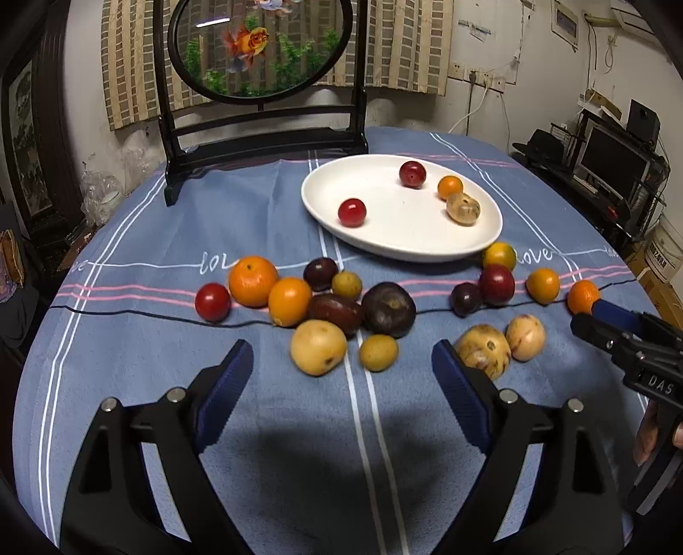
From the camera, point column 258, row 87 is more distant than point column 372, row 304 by 0.139 meters.
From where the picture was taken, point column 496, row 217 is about 0.281 meters away.
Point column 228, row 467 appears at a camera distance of 0.121 meters.
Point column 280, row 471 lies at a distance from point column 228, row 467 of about 0.035 meters.
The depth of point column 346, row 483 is 0.120 meters.
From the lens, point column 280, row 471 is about 0.123 meters away.
